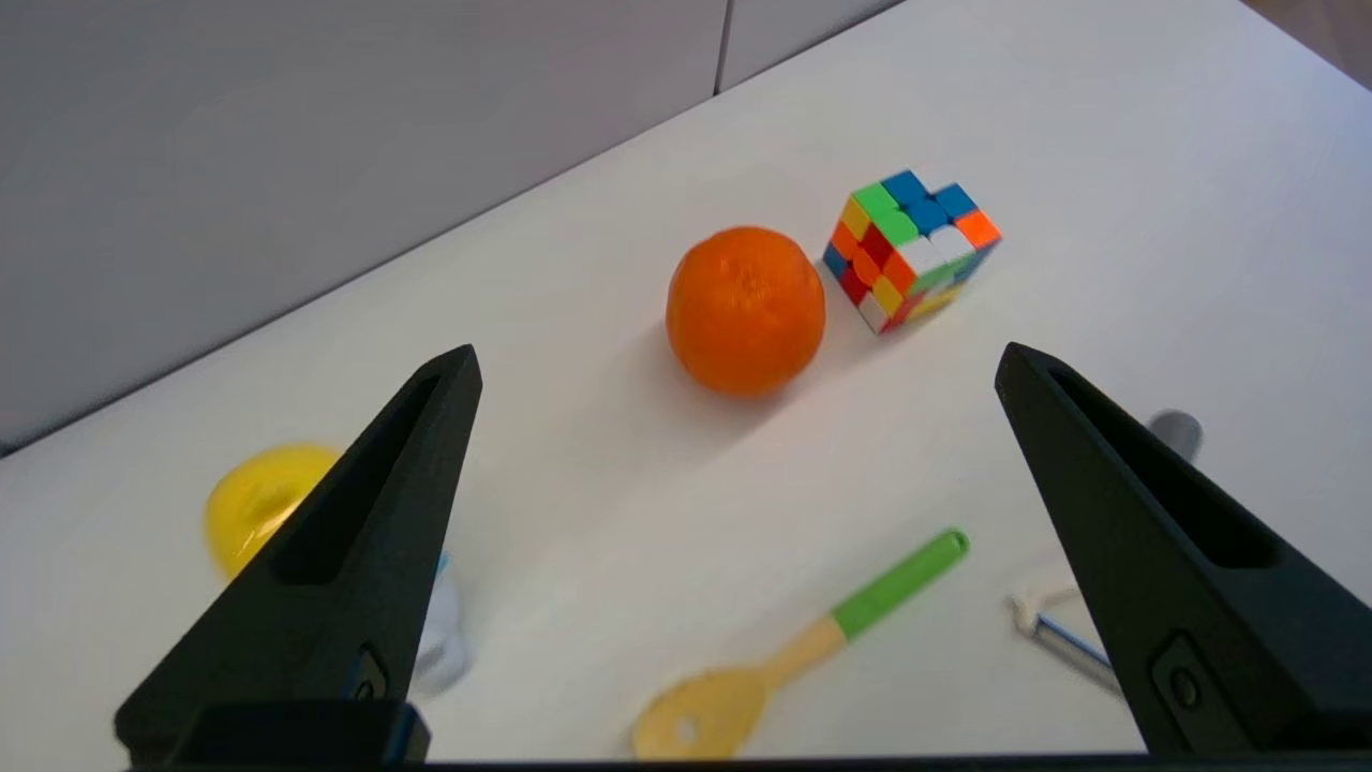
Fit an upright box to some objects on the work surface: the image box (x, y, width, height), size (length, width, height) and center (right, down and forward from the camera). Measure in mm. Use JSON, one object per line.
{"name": "orange fruit", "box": [666, 226, 159, 171], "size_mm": [66, 61, 73], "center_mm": [25, -25, 326]}
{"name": "rubik's cube", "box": [823, 170, 177, 163], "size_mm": [61, 60, 56], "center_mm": [114, -67, 361]}

